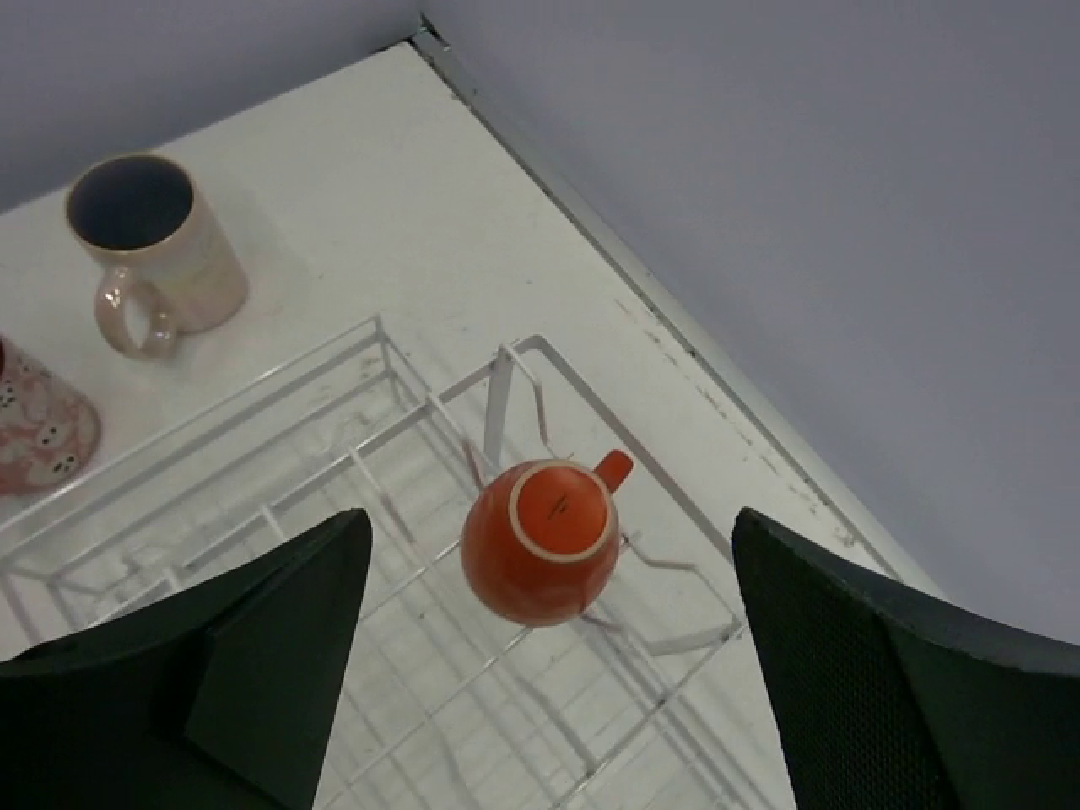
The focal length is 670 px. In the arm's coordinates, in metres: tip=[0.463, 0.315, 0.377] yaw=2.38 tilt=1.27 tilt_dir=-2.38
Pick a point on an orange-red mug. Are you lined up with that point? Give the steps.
Orange-red mug: at (542, 523)
Where the gripper would land if it went straight down: (516, 565)
Error right in the image ~ 0.009 m
Error up in the image ~ 0.014 m
Image right, in the arm's axes = (cos(yaw), sin(yaw)) = (cos(2.38), sin(2.38)) = (-0.724, 0.690)
Image up, in the arm's axes = (-sin(yaw), cos(yaw)) = (-0.690, -0.724)
Move = error right * image right + error up * image up = 0.009 * (-0.724, 0.690) + 0.014 * (-0.690, -0.724) = (-0.016, -0.004) m
New position = tip + move = (0.463, 0.315) + (-0.016, -0.004) = (0.447, 0.311) m
Length of the move = sqrt((-0.016)**2 + (-0.004)**2) = 0.016 m
Lined up (within 0.02 m)? 0.016 < 0.02, so yes
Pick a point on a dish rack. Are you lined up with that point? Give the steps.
Dish rack: at (469, 709)
Where the gripper would land if it went straight down: (516, 565)
Error right in the image ~ -0.011 m
Error up in the image ~ -0.056 m
Image right, in the arm's axes = (cos(yaw), sin(yaw)) = (cos(2.38), sin(2.38)) = (-0.724, 0.690)
Image up, in the arm's axes = (-sin(yaw), cos(yaw)) = (-0.690, -0.724)
Move = error right * image right + error up * image up = -0.011 * (-0.724, 0.690) + (-0.056) * (-0.690, -0.724) = (0.047, 0.033) m
New position = tip + move = (0.463, 0.315) + (0.047, 0.033) = (0.510, 0.348) m
Length of the move = sqrt(0.047**2 + 0.033**2) = 0.057 m
Lined up (within 0.02 m)? 0.057 >= 0.02, so no
